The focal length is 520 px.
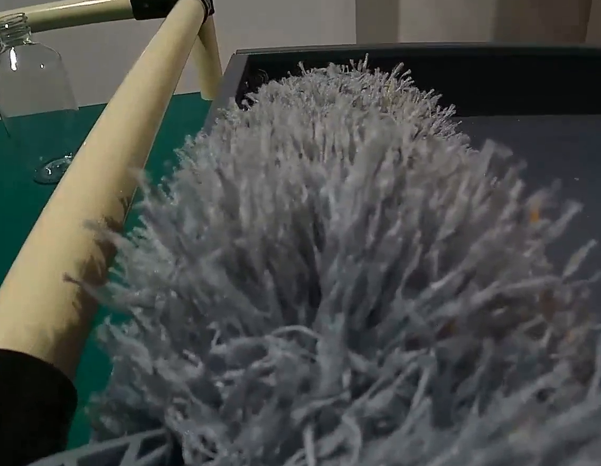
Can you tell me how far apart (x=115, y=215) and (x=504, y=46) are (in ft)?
1.000

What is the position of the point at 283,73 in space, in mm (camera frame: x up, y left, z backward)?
(111, 13, -367)

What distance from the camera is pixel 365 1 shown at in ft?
4.981

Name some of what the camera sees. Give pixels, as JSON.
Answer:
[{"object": "duster", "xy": [339, 290]}]

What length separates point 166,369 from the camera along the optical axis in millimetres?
95

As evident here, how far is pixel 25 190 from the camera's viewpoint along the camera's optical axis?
45.9 centimetres

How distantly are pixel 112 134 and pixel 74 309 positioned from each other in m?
0.105

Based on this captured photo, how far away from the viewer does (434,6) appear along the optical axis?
1.539 meters

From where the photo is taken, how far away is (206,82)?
58.4 cm

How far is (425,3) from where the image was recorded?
1530mm

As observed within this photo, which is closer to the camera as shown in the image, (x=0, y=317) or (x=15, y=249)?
(x=0, y=317)

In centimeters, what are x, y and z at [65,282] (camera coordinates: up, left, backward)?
(-1.4, 6.8, -15.3)

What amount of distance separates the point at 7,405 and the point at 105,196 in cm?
9.4

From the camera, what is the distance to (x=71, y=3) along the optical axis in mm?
533

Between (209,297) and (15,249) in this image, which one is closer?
(209,297)

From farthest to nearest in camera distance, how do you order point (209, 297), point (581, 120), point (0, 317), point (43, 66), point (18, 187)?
point (18, 187)
point (43, 66)
point (581, 120)
point (0, 317)
point (209, 297)

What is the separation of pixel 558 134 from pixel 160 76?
276 mm

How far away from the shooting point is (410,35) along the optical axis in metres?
1.579
